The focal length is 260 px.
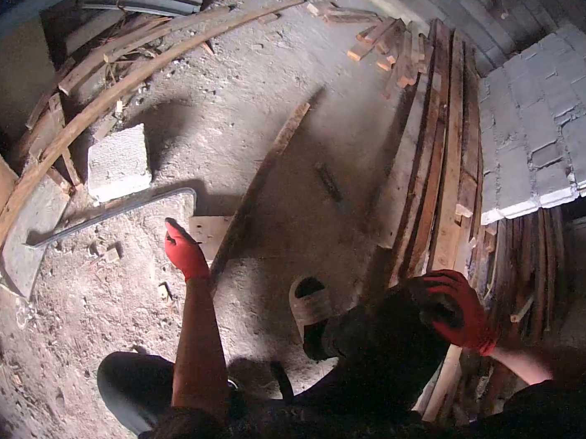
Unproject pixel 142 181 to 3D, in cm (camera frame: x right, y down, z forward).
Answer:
(-42.8, -10.4, 62.3)

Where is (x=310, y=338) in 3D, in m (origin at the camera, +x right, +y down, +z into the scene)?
(0.044, 0.352, 0.694)

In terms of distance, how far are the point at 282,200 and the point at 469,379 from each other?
3.946ft

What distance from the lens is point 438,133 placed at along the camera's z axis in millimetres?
1008

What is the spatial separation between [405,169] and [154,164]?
0.909 m

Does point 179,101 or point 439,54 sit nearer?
point 179,101

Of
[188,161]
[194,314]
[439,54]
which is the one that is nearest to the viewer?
[194,314]

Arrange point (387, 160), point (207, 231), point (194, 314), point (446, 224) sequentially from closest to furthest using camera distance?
point (194, 314), point (207, 231), point (446, 224), point (387, 160)

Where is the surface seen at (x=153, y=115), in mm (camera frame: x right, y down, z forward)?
(-478, -341, 710)

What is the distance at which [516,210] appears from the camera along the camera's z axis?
81.7 centimetres

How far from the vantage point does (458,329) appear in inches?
10.83

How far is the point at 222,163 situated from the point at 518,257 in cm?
152.9

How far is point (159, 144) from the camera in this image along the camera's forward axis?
707 mm

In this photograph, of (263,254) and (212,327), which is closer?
(212,327)

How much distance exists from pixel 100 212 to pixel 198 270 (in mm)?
416

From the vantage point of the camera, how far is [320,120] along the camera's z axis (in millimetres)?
946

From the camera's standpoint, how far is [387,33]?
1177 mm

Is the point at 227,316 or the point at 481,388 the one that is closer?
the point at 227,316

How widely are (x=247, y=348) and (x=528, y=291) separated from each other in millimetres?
1281

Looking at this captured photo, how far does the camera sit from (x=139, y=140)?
0.594 metres

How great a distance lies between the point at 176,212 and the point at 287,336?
48.4 centimetres

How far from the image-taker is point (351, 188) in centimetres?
85.7

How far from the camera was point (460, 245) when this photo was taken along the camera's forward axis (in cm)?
95.5
